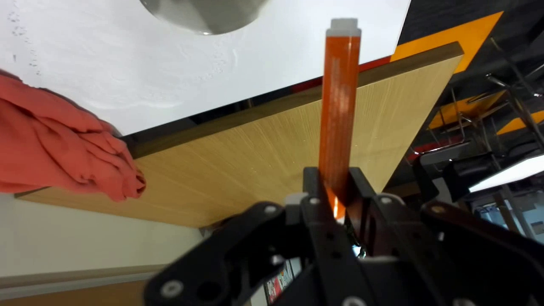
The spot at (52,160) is 6.9 cm above the table.
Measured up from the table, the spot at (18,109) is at 2.4 cm.
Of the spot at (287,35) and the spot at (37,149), the spot at (287,35) is lower.
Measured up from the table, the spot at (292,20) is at 0.0 cm.
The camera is 26.9 cm above the table.
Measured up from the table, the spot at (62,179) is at 8.2 cm.
